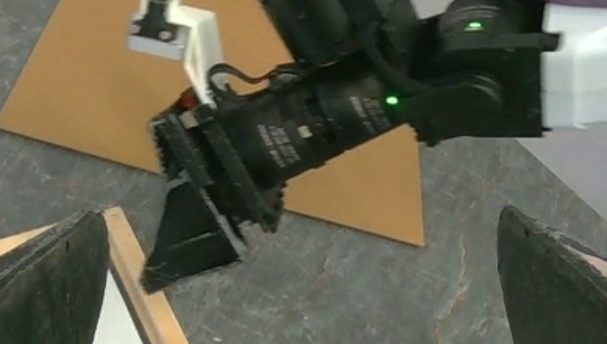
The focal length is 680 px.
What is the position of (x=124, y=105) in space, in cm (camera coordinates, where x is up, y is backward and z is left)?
(6.3, -63.4, 16.9)

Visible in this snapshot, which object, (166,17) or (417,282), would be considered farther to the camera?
(417,282)

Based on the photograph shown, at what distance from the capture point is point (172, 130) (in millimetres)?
383

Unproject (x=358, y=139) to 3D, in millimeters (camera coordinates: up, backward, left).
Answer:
(19, -400, -32)

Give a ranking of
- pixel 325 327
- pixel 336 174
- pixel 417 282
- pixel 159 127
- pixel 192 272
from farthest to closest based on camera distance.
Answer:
pixel 336 174
pixel 417 282
pixel 325 327
pixel 192 272
pixel 159 127

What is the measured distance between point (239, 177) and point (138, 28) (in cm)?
10.4

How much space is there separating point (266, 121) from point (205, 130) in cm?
3.6

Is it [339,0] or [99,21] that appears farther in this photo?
[99,21]

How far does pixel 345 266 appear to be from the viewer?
24.25 inches

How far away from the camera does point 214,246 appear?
0.415m

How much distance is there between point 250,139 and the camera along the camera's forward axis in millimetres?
398

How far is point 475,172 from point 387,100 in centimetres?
40.2

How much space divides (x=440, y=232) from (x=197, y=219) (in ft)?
1.109

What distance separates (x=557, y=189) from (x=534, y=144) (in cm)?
7.2

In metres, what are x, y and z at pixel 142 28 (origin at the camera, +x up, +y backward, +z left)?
(0.083, -0.388, 0.093)

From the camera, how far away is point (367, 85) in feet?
1.252

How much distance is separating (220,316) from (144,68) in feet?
0.889

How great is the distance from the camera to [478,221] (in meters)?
0.712

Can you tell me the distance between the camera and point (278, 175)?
41.1 cm

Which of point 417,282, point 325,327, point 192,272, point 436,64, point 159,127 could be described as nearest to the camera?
point 436,64

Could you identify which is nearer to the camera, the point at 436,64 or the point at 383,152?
the point at 436,64

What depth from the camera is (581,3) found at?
344 mm

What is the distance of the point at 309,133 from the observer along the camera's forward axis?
39.4cm
